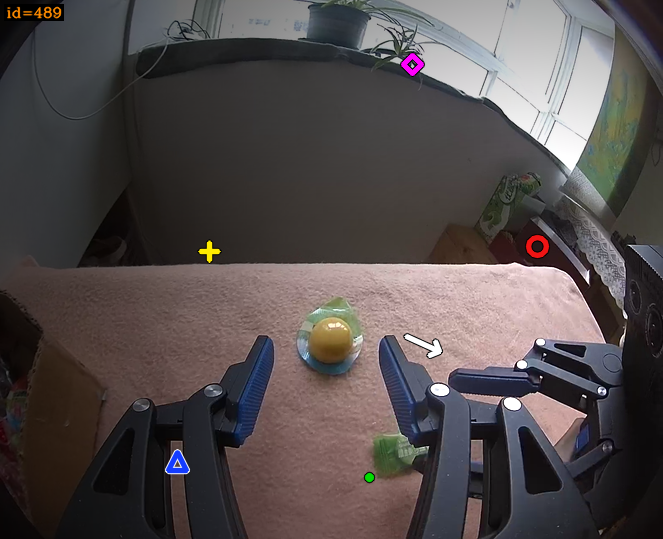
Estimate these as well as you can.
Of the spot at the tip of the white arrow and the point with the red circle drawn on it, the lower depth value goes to the spot at the tip of the white arrow.
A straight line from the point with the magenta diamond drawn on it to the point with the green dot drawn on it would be 67.5 cm long.
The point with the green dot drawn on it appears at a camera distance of 10.4 cm.
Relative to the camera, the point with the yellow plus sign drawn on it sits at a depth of 67.9 cm.
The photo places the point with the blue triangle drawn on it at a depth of 8.8 cm.
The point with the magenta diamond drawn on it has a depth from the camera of 40.2 cm.
